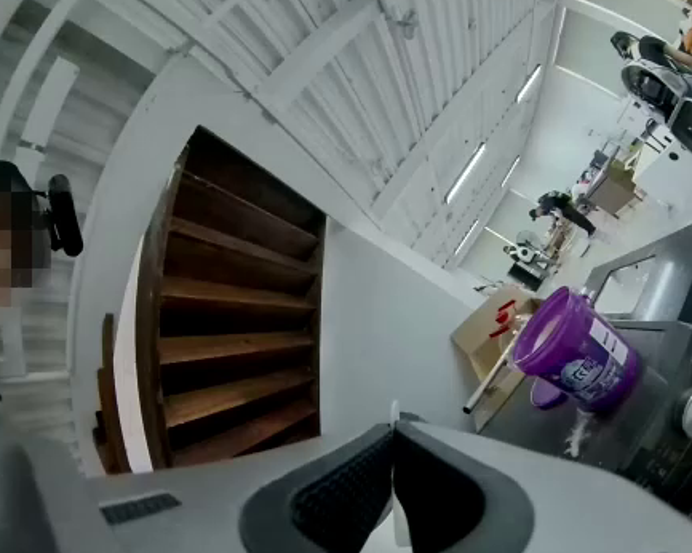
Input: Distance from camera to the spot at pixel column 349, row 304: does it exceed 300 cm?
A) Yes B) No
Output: B) No
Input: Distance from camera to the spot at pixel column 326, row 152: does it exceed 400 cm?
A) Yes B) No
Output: B) No
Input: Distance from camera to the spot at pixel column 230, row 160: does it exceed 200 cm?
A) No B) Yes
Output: A) No
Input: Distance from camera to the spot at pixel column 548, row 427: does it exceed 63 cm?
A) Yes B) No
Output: B) No
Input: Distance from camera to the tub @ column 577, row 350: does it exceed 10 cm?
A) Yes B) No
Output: A) Yes
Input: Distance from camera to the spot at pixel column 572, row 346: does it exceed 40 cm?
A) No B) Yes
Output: A) No
